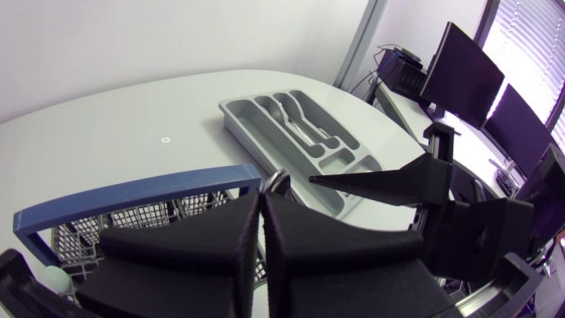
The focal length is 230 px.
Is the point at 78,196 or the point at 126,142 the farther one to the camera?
the point at 126,142

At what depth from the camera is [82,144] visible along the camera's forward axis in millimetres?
343

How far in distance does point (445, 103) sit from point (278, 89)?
3.263 ft

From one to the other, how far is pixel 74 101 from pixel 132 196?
0.57 metres

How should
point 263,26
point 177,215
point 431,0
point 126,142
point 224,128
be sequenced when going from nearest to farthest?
1. point 177,215
2. point 126,142
3. point 224,128
4. point 263,26
5. point 431,0

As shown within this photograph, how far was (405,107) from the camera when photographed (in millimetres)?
1095

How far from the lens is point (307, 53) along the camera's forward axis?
101.1 cm

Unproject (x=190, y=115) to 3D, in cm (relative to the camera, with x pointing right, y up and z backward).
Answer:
(-22.5, 10.6, -52.3)

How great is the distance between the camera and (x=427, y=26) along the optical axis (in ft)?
4.67

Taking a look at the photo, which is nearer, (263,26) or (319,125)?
(319,125)

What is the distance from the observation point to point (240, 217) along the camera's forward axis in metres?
0.07

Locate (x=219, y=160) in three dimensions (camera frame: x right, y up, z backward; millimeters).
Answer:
(-129, -4, -453)

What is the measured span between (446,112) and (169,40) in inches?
69.52

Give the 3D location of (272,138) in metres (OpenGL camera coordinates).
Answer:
(-0.023, 0.047, -0.522)

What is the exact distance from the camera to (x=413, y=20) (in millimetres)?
1483

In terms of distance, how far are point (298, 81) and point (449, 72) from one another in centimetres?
85.3

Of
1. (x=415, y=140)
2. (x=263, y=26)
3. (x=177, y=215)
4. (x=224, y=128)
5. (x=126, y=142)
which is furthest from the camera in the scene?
(x=415, y=140)

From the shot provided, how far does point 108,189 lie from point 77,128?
442mm

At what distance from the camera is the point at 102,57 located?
1.377 ft

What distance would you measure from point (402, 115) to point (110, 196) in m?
1.14

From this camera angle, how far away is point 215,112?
0.56 m

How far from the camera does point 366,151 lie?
566 millimetres

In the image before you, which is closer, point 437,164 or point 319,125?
point 437,164
